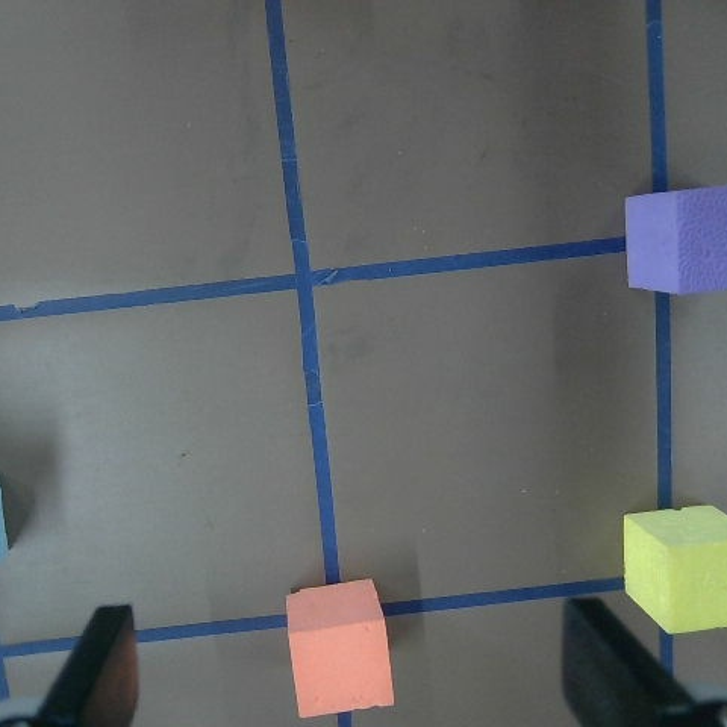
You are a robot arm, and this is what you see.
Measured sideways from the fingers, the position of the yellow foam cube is two hundred thirty-six millimetres to the right.
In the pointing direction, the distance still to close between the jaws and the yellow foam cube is two hundred sixty-six millimetres.
